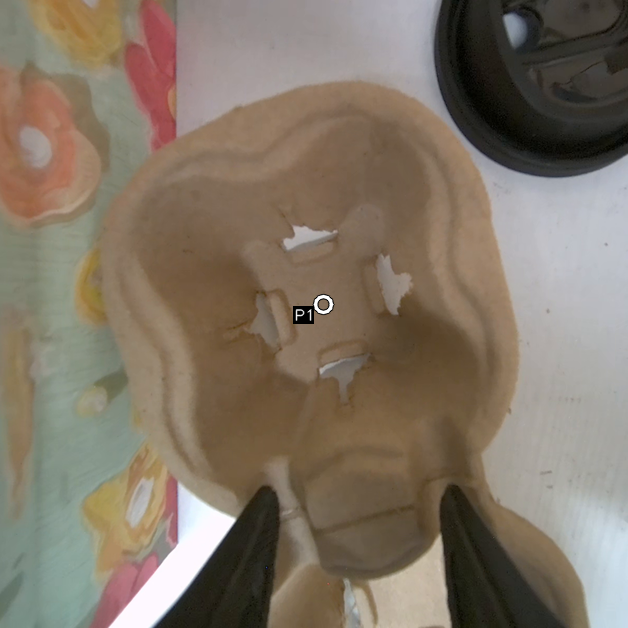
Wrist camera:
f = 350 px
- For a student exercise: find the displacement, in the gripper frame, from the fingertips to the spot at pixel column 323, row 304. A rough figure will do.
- Left 12 mm, up 26 mm and forward 60 mm
